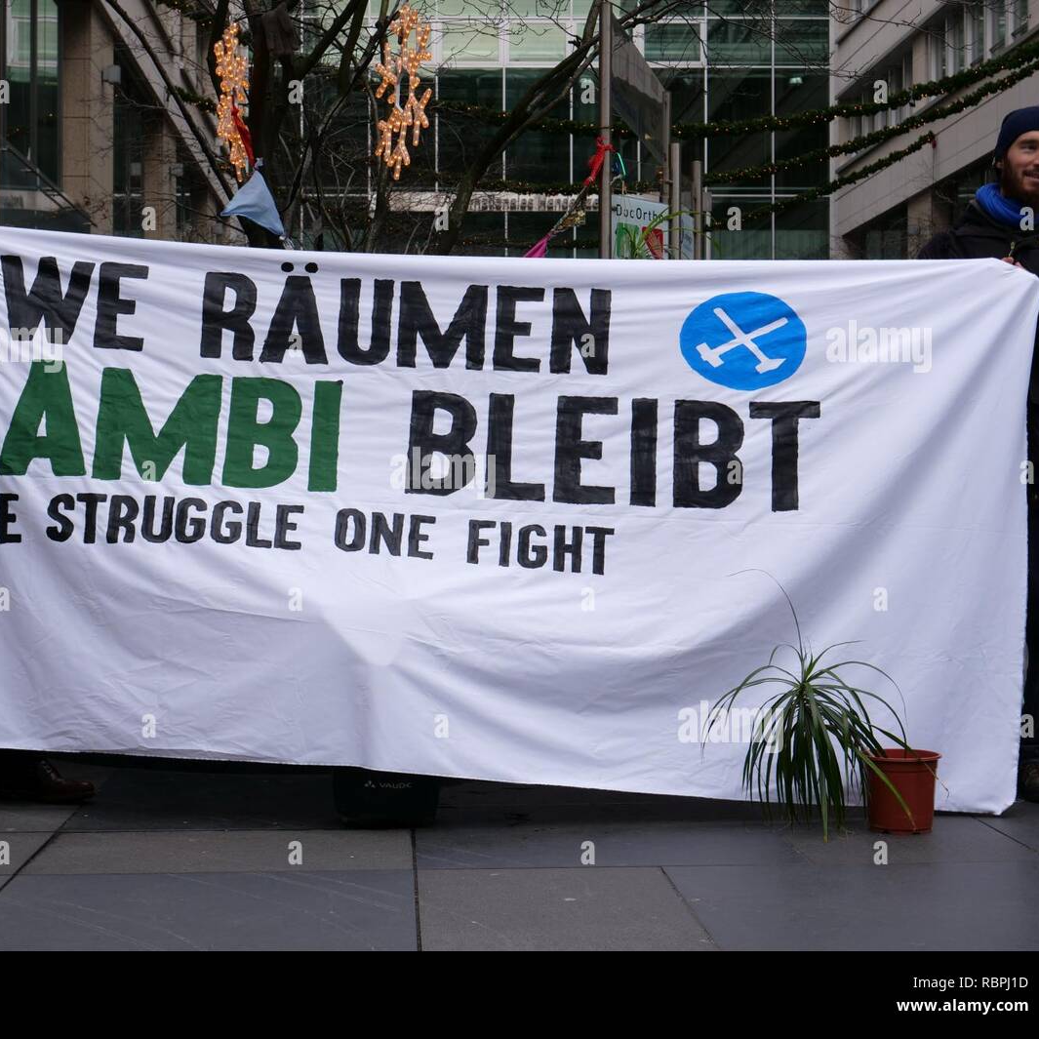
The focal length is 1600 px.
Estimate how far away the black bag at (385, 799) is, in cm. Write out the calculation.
Opposite edges: (332, 795), (439, 801)
Physical size ≈ 35.5 cm
Apparent size = √((439 − 332)² + (801 − 795)²) = 107 px
Depth = focal length × physical size / apparent size = 1600 × 35.5 / 107 = 530.8 cm
